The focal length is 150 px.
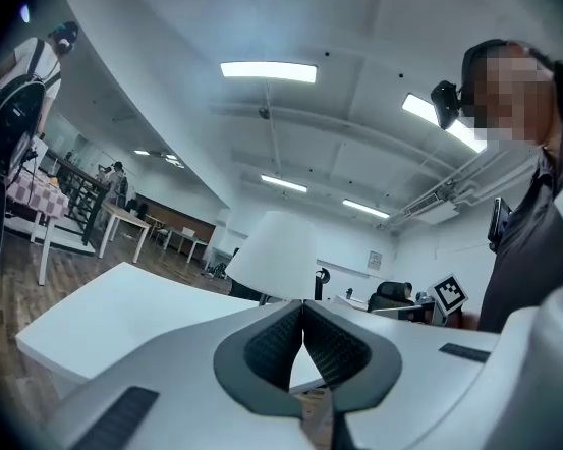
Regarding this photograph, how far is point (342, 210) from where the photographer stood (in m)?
4.618

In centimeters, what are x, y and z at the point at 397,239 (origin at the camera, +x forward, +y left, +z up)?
(438.4, -393.9, -52.1)

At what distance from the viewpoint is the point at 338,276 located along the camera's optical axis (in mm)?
4415

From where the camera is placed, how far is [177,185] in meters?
5.384

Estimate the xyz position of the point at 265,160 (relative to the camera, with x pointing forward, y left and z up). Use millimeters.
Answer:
(4090, 474, 1788)

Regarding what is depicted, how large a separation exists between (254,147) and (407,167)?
3645 millimetres

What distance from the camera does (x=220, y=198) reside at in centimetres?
442.4

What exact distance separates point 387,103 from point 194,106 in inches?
139.30

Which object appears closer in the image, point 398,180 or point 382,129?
point 382,129

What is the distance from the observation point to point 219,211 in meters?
5.114

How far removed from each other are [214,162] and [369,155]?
370.5 cm

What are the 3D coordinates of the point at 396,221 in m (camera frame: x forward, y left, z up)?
(3.831, -3.397, 0.102)

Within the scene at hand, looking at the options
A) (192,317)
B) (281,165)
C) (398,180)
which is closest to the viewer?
(192,317)

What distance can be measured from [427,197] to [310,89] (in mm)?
3140

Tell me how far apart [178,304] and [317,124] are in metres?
3.134

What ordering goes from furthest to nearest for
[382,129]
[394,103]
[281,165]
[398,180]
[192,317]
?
[281,165], [398,180], [382,129], [394,103], [192,317]

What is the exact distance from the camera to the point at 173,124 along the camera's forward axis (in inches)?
90.51

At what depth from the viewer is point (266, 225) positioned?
0.330 metres

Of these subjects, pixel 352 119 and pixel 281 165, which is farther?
pixel 281 165

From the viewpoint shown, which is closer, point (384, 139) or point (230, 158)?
point (384, 139)

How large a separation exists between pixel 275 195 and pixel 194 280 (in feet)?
11.215

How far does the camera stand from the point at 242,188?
5.285 metres

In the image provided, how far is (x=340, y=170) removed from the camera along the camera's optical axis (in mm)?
3432
